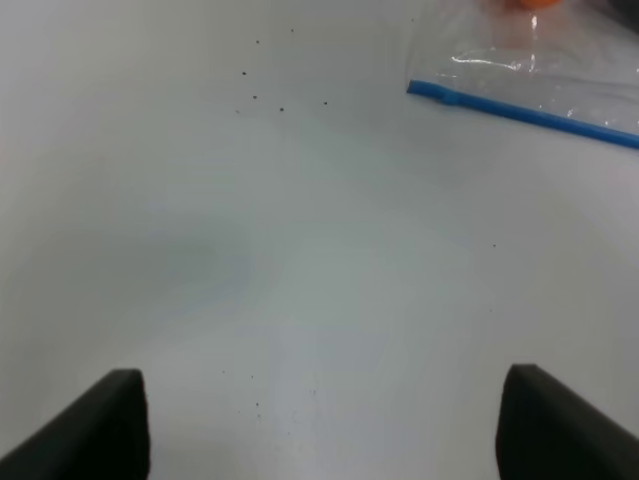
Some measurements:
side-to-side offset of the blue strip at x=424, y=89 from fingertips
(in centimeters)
It's 9.0cm to the right.

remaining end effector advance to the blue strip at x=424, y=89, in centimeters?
The blue strip at x=424, y=89 is 40.9cm ahead.

